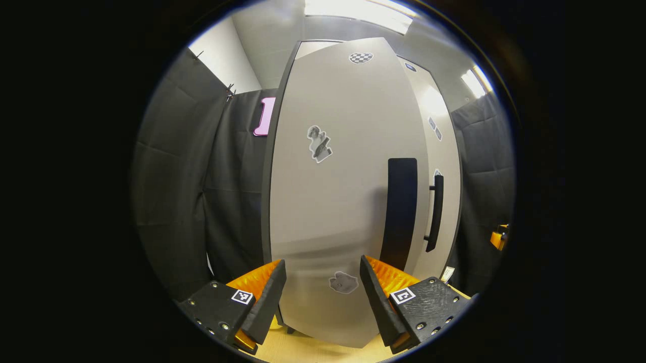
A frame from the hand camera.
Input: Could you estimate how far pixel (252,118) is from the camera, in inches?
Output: 39.5 inches
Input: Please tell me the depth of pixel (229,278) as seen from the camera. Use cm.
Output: 92.4 centimeters
